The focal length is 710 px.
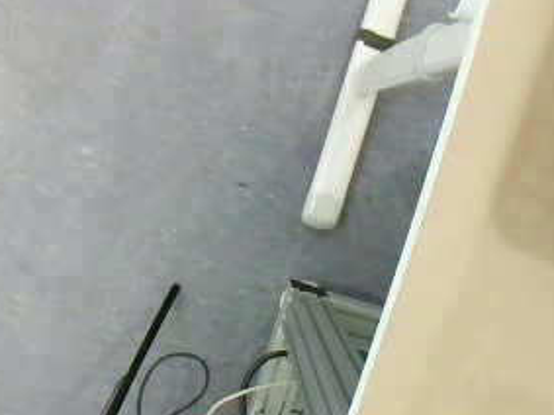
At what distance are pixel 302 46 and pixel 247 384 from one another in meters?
0.60

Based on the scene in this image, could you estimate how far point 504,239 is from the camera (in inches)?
13.48

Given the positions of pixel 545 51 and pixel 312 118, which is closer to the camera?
pixel 545 51

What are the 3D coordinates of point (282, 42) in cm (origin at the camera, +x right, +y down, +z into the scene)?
(1.0, -28.1, 117.9)

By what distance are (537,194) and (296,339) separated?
28.31 inches

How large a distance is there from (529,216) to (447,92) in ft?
3.00

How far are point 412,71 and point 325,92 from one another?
34.2 cm

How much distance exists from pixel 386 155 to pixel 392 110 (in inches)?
3.11

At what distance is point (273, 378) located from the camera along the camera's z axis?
3.867 ft

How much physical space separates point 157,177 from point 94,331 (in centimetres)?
29.8

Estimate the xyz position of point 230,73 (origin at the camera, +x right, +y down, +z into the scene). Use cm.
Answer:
(-7.9, -22.7, 117.9)

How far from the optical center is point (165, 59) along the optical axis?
116.9 cm

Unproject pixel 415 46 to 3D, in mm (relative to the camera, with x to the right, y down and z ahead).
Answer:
(176, -209, 881)

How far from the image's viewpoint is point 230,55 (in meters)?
1.18

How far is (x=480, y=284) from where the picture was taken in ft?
1.13

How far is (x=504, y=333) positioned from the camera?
34.9cm

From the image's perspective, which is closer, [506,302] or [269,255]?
[506,302]

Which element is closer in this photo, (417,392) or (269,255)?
(417,392)

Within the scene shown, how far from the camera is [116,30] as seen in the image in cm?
115.7

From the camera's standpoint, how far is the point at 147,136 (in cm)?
118.2

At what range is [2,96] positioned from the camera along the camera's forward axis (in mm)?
1155
